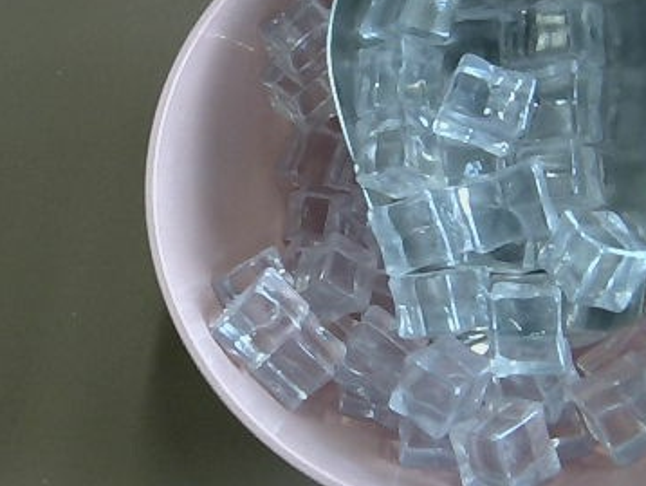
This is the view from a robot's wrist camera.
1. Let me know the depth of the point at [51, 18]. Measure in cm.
36.6
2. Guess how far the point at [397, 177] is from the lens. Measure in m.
0.264
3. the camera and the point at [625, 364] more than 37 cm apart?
No.
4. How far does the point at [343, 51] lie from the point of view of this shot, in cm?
27.0
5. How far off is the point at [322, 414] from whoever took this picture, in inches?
11.5
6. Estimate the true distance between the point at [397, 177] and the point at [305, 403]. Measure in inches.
3.3
